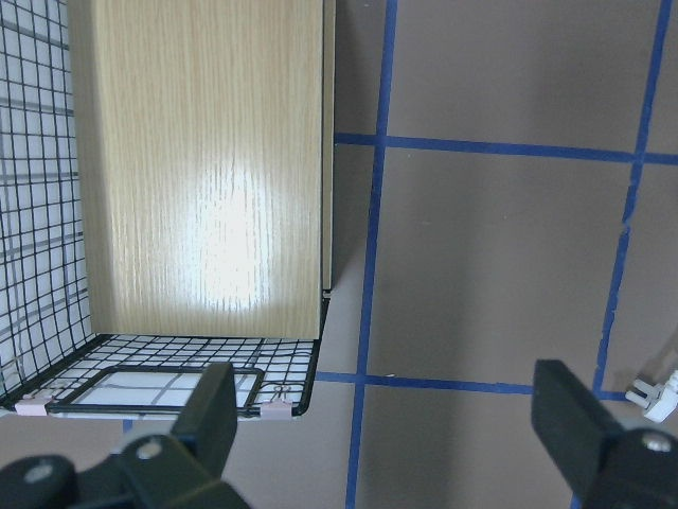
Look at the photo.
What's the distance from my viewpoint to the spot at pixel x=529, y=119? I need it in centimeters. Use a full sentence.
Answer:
Relative to the camera, the spot at pixel x=529, y=119 sits at a depth of 45.9 cm.
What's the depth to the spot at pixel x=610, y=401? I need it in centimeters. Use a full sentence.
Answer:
The spot at pixel x=610, y=401 is at a depth of 48.9 cm.
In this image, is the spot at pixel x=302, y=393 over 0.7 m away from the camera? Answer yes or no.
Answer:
No.
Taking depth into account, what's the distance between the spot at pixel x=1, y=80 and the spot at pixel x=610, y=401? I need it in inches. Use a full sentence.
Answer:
The distance separating the spot at pixel x=1, y=80 and the spot at pixel x=610, y=401 is roughly 23.6 in.
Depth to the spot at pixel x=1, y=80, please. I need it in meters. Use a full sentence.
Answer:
From the viewpoint of this photo, the spot at pixel x=1, y=80 is 0.355 m away.
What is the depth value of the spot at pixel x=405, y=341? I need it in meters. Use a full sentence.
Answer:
From where the picture was taken, the spot at pixel x=405, y=341 is about 0.487 m away.
